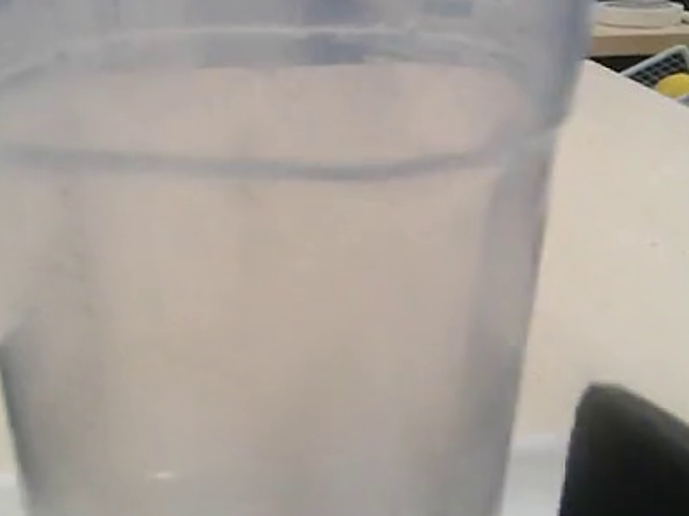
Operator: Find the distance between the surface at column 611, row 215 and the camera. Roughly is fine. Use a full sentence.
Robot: The surface at column 611, row 215 appears at a camera distance of 0.41 metres.
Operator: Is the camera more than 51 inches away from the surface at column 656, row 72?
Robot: No.
